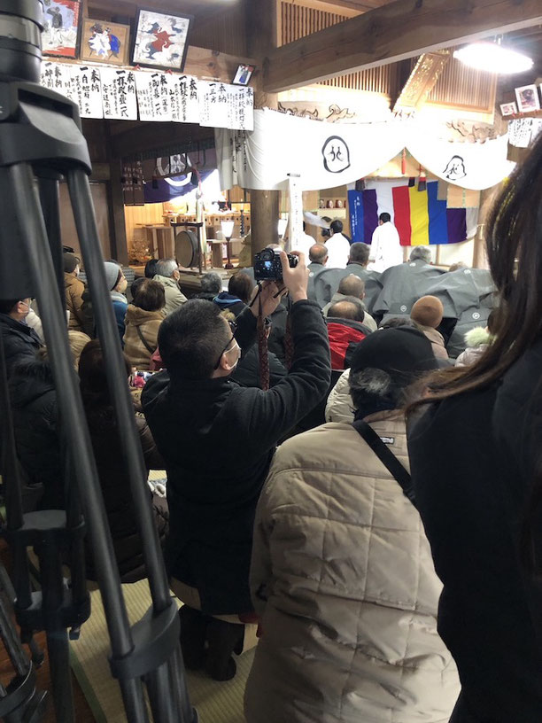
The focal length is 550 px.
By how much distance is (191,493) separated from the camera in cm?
203

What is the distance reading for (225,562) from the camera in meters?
2.05

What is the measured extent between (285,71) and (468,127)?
3.65 m

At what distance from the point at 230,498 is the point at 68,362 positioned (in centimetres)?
156

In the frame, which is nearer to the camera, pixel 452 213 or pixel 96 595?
pixel 96 595

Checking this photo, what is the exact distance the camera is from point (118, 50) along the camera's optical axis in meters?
4.84

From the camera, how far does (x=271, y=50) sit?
5.88 meters

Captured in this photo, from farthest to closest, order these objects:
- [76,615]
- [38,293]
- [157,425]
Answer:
[157,425] > [76,615] > [38,293]

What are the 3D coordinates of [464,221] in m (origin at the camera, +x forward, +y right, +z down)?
(10.04, 3.56, -2.57)

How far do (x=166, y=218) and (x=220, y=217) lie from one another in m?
1.86

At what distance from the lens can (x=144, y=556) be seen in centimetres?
59

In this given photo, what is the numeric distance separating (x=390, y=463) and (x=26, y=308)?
266 cm

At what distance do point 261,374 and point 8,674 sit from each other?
4.89 ft

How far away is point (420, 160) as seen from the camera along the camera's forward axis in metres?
7.26

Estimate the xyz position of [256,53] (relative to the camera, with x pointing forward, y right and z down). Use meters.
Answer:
(5.99, -0.16, -3.38)

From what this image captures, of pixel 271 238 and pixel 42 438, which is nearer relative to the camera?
pixel 42 438

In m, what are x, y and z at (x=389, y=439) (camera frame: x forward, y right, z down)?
(1.41, 0.30, 0.20)

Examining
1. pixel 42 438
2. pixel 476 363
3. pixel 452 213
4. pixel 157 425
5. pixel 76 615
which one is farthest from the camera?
pixel 452 213

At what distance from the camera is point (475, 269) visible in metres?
5.85

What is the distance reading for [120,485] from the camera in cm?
223

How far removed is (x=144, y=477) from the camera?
0.59 metres

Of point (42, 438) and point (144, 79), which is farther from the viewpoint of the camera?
point (144, 79)

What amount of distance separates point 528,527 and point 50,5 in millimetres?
5107
